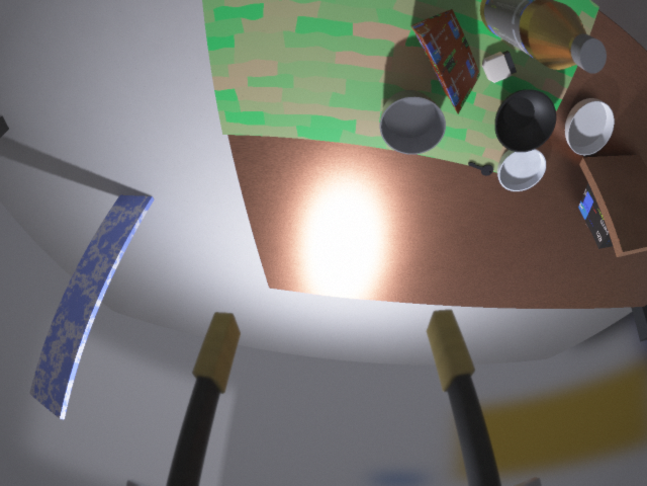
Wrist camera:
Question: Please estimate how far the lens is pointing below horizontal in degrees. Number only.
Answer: 36

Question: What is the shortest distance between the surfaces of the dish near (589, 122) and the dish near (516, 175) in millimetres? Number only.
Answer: 52

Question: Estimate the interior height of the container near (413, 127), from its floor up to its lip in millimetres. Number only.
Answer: 35

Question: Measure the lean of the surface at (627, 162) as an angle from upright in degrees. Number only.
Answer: 11

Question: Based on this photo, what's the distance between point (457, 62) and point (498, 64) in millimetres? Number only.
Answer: 75

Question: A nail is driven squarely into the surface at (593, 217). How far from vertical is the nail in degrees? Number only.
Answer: 90

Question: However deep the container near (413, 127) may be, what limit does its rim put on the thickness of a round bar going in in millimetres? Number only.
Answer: 86

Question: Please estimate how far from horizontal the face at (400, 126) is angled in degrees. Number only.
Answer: 0

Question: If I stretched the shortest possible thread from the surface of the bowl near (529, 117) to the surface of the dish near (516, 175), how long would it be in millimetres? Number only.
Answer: 12

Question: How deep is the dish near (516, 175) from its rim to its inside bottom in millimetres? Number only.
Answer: 12

